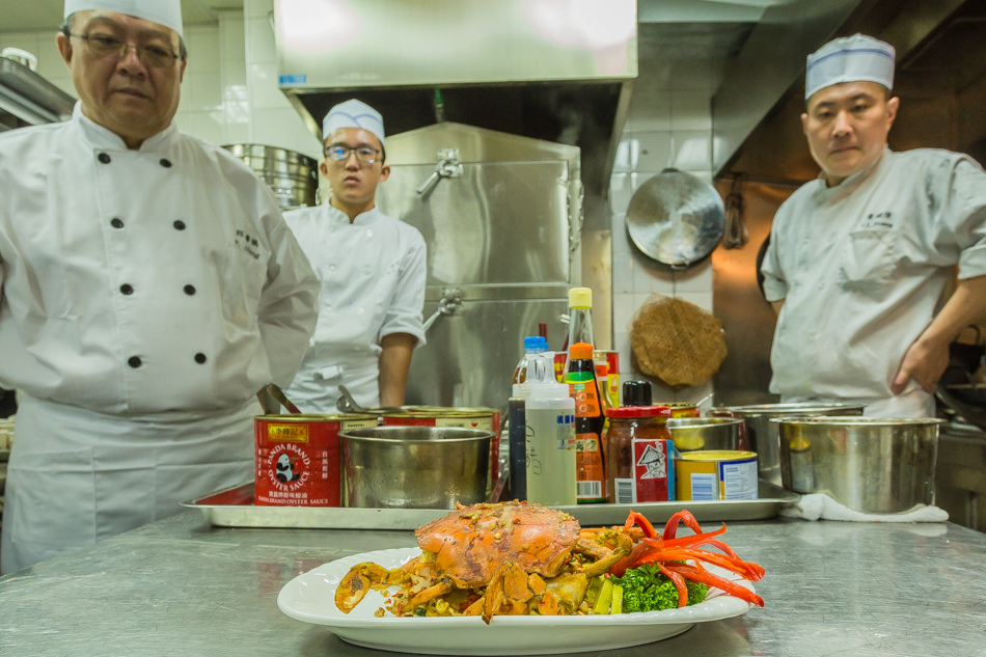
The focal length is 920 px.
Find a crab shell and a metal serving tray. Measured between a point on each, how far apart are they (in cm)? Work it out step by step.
Crab shell: at (498, 540), depth ≈ 74.6 cm
Metal serving tray: at (415, 517), depth ≈ 102.6 cm
Offset in the image plane ≈ 9.8 cm
Depth offset = 102.6 - 74.6 = 28.0 cm
Straight-line distance = sqrt(offset in the image plane^2 + depth offset^2) = sqrt(9.8^2 + 28.0^2) = 29.7 cm
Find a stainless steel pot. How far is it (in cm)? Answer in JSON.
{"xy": [860, 461], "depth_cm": 104.1}
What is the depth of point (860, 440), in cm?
103.2
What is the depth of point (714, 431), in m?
1.178
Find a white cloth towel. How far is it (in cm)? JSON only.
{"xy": [843, 512], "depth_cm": 104.5}
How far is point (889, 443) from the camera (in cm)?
102.4
